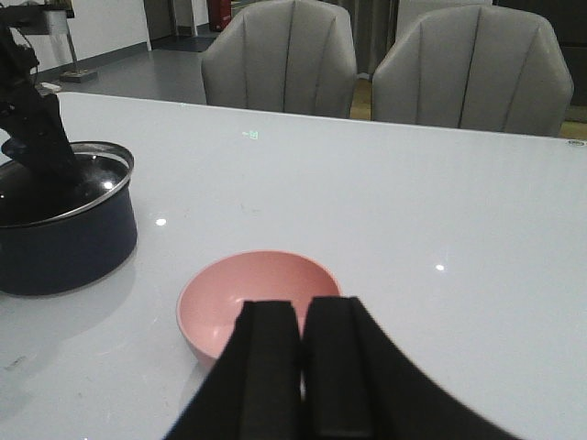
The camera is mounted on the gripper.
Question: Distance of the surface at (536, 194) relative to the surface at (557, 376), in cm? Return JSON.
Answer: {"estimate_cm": 32.6}

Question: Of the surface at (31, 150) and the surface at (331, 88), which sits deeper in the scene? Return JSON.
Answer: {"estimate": "surface at (331, 88)"}

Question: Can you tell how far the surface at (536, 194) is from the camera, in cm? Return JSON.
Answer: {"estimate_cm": 62.6}

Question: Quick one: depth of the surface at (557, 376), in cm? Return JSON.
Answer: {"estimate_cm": 36.6}

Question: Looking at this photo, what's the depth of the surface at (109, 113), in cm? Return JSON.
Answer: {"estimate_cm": 95.4}

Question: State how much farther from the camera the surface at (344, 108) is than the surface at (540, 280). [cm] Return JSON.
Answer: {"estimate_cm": 79.4}

